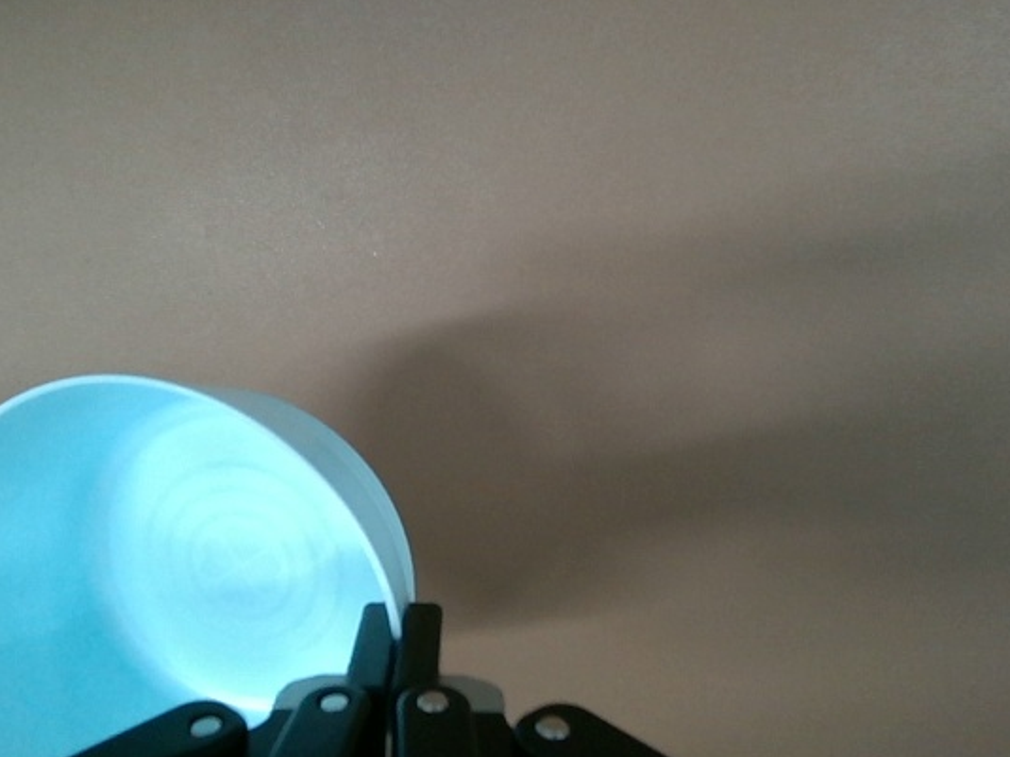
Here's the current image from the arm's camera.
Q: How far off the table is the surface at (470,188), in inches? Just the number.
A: 0.0
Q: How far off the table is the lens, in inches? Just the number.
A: 10.3
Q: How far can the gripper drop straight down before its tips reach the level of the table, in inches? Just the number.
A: 4.6
